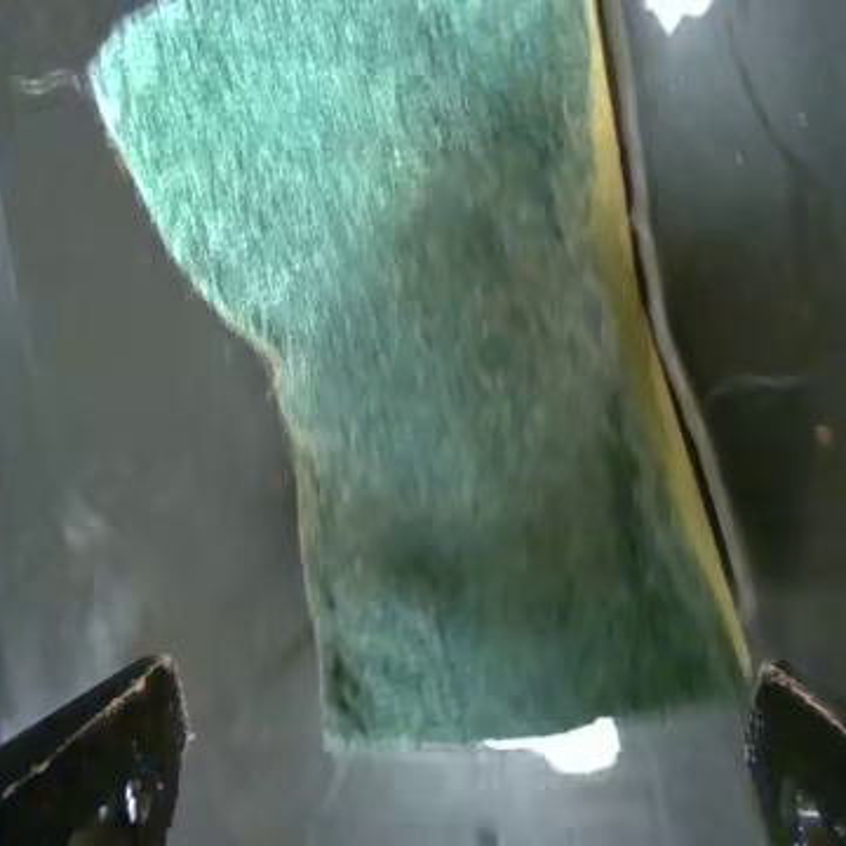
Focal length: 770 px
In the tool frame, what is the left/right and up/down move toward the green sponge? Left 1.0 cm and up 6.4 cm
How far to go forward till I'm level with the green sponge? 0.8 cm
